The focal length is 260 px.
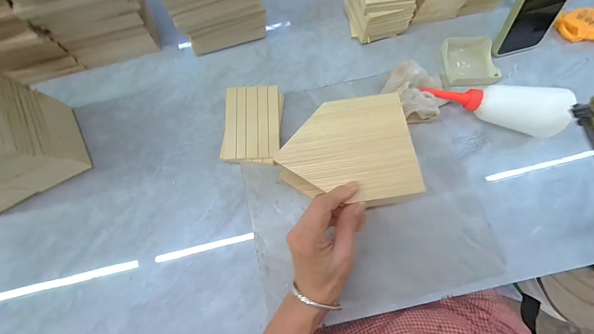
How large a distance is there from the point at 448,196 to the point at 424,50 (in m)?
0.237

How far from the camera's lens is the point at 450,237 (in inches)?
13.10

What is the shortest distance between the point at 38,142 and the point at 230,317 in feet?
1.016

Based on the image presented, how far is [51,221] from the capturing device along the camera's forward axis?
13.77 inches

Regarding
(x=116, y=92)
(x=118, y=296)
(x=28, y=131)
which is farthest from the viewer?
(x=116, y=92)

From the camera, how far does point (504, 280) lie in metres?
0.327

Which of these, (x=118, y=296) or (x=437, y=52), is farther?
(x=437, y=52)

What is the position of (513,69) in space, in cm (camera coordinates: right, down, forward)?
(34.0, -15.3, 40.8)

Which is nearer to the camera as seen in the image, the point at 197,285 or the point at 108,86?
the point at 197,285

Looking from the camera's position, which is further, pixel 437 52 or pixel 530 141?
pixel 437 52

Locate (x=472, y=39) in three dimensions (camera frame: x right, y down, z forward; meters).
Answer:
(0.277, -0.201, 0.410)

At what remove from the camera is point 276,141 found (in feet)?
1.162

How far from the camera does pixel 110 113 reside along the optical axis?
405 millimetres

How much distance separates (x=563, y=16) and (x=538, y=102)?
0.214 m

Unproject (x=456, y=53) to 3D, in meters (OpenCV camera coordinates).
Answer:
(0.256, -0.181, 0.416)

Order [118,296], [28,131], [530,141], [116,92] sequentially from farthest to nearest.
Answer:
[116,92] → [530,141] → [118,296] → [28,131]

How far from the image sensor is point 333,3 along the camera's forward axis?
0.443 metres

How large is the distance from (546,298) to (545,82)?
60.7 cm

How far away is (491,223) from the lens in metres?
0.343

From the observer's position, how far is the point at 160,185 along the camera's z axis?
14.44 inches

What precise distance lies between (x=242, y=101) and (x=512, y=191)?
396 millimetres

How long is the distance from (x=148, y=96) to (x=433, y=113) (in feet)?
1.378

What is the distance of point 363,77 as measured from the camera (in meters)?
0.409
